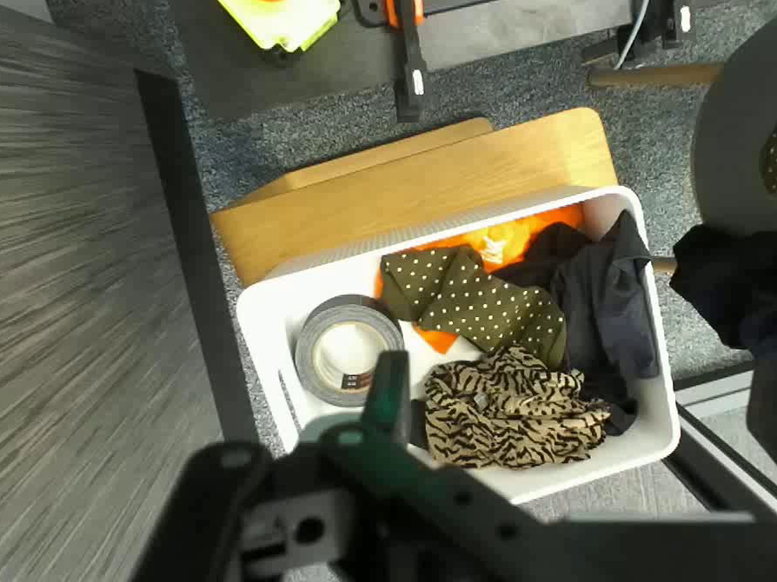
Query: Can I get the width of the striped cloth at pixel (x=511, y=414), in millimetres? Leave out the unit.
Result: 134
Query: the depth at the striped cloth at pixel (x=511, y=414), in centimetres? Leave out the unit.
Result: 69.3
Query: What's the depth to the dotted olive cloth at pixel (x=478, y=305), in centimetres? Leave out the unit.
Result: 68.4
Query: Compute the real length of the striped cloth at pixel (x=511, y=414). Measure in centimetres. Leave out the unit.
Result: 19.8
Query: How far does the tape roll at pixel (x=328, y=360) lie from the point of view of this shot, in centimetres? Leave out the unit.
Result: 73.5
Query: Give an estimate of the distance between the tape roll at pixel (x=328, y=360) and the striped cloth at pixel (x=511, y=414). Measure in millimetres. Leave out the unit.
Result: 218
